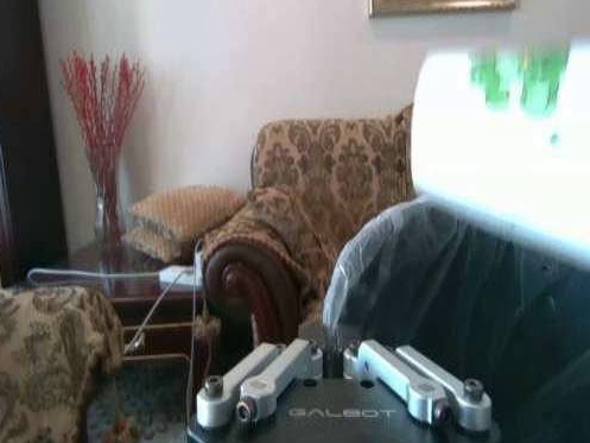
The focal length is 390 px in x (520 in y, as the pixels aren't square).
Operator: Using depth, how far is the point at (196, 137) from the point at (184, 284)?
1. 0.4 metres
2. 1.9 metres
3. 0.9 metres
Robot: 3.
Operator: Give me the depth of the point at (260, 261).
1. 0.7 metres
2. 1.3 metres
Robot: 2.
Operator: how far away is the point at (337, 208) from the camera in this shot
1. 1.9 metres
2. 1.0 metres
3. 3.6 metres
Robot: 1.
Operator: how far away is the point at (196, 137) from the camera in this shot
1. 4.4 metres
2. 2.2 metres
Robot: 2.
